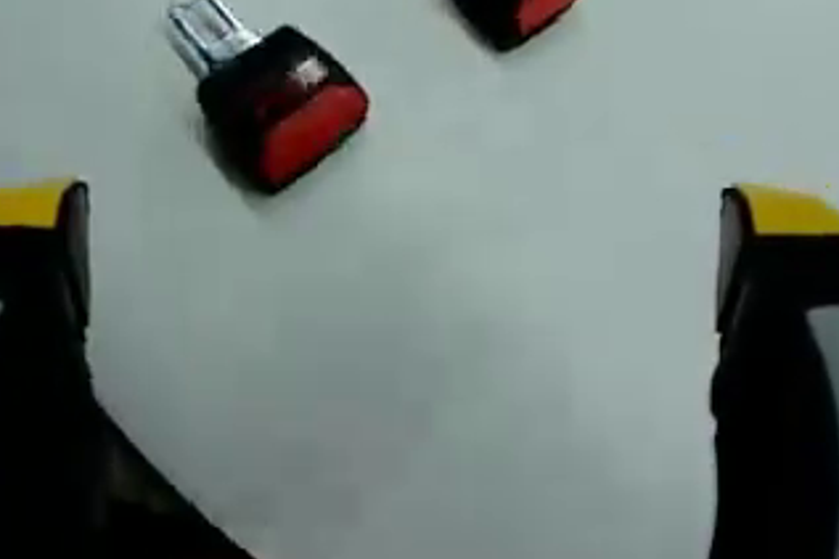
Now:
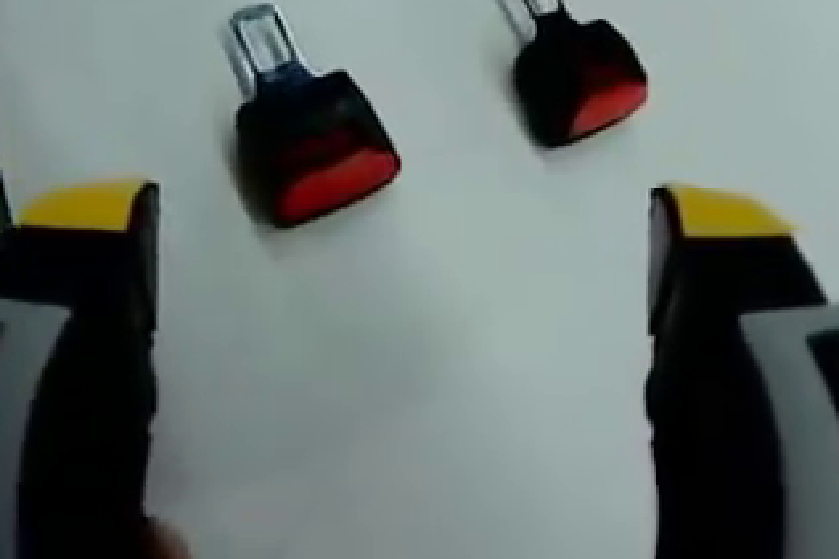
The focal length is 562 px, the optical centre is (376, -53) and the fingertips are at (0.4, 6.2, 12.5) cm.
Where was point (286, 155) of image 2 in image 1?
[254, 119]
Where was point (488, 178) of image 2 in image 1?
[451, 94]
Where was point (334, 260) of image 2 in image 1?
[325, 206]
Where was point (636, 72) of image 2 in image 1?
out of view
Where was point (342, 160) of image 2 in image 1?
[309, 107]
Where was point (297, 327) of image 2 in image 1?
[304, 279]
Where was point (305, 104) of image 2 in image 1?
[258, 67]
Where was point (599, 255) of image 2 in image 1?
[576, 141]
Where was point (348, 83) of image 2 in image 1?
[295, 36]
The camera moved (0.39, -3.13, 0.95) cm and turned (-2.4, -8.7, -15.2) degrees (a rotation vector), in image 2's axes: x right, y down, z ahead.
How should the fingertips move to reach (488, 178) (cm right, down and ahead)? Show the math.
Match in image 1: (451, 94)
Lens distortion: too large to triangulate
Depth ≈ 20.9 cm
Right of the camera ≈ 4.5 cm
Down from the camera ≈ 9.3 cm
From the fingertips = (right, down, depth) - fingertips = (4.5, 9.3, 20.9) - (0.4, 6.2, 12.5) = (4.1, 3.1, 8.4) cm
Between the fingers? no
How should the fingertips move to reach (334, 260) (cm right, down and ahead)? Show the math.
Match in image 1: (325, 206)
Lens distortion: too large to triangulate
Depth ≈ 18.0 cm
Right of the camera ≈ -1.5 cm
Down from the camera ≈ 11.3 cm
From the fingertips = (right, down, depth) - fingertips = (-1.5, 11.3, 18.0) - (0.4, 6.2, 12.5) = (-1.9, 5.1, 5.5) cm
Between the fingers? no
